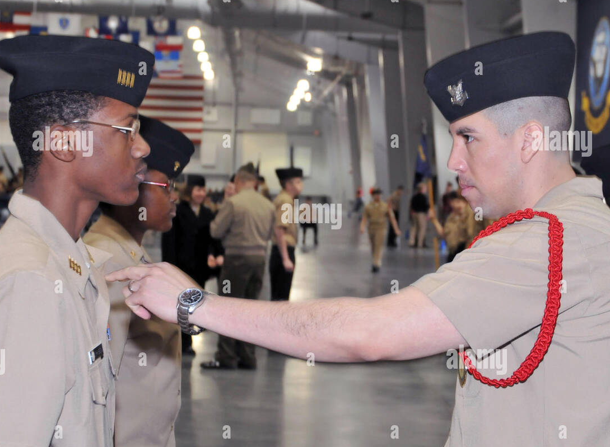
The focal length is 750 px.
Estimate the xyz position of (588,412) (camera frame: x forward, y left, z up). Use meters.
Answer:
(1.39, -0.53, -0.35)

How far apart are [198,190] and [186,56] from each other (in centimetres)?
3320

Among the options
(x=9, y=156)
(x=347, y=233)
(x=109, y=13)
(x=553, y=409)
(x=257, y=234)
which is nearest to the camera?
(x=553, y=409)

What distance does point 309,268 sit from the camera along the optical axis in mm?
15459

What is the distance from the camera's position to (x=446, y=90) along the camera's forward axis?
66.1 inches

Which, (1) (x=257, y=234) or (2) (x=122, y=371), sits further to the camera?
(1) (x=257, y=234)

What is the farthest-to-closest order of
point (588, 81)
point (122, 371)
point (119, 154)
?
point (588, 81) > point (122, 371) > point (119, 154)

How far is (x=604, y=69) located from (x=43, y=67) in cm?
1081

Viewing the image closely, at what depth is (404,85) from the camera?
2145 centimetres

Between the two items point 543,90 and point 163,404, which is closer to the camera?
point 543,90

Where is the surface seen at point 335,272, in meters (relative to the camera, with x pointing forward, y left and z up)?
(14.97, -0.60, -0.98)

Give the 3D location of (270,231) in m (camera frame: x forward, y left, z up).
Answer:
(8.32, 0.38, -0.09)

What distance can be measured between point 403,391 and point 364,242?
18.3m

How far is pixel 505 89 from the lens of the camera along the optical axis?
5.18ft

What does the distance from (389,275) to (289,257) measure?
572 centimetres

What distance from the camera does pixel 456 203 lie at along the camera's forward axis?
10312mm

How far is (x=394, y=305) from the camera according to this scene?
1388 millimetres

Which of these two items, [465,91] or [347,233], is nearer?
[465,91]

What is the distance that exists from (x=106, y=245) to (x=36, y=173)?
1.15m

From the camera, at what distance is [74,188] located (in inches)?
70.9

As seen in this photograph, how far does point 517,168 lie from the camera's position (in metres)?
1.62

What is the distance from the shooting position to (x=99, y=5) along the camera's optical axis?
21.2m

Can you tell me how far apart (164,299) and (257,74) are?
4238 cm
